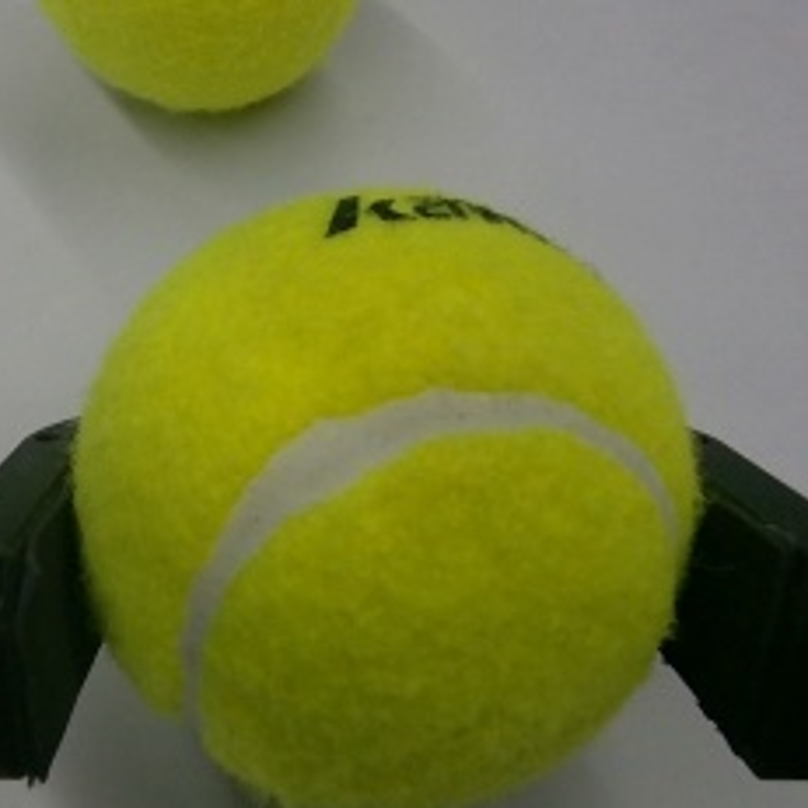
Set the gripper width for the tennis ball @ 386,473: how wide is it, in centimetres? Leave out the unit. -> 5.5
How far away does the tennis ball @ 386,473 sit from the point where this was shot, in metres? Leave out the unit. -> 0.056
